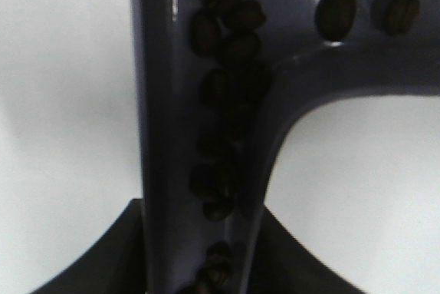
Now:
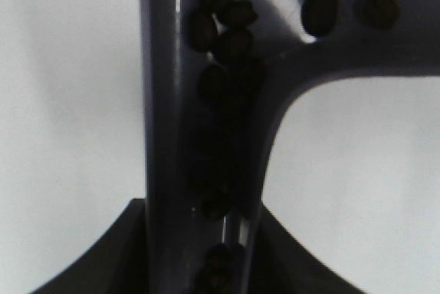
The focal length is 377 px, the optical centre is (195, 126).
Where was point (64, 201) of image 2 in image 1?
[57, 184]
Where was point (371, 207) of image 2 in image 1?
[418, 199]
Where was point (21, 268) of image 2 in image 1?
[13, 254]
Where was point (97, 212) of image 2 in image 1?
[96, 197]
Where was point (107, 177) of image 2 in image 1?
[106, 159]
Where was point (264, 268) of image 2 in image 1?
on the gripper
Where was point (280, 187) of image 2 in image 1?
[311, 174]
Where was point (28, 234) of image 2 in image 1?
[19, 219]
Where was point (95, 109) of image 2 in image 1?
[89, 78]
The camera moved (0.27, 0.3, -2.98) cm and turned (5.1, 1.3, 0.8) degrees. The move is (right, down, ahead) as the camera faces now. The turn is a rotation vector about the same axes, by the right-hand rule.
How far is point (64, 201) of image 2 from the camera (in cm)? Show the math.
In image 1: (57, 184)
Lens distortion: small
Without the rotation = (57, 184) rotated by (-5.1, -1.3, -0.8) degrees = (46, 222)
Disparity in y = 222 - 201 = 21 px
Pixels from centre = 222 - 126 = 96 px
Depth = (focal length × move down - pixels from centre × move ahead) / disparity = (377 × 0.3 - 96 × (-2.98)) / 21 = (113.1 - (-286.08)) / 21 = 399.18 / 21 = 19.0 cm
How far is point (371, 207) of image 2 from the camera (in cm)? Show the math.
In image 1: (418, 199)
Lens distortion: small
Without the rotation = (418, 199) rotated by (-5.1, -1.3, -0.8) degrees = (412, 230)
Disparity in x = 412 - 371 = 41 px
Pixels from centre = 412 - 195 = 217 px
Depth = (focal length × move right - pixels from centre × move ahead) / disparity = (377 × 0.27 - 217 × (-2.98)) / 41 = (101.79 - (-646.66)) / 41 = 748.45 / 41 = 18.3 cm
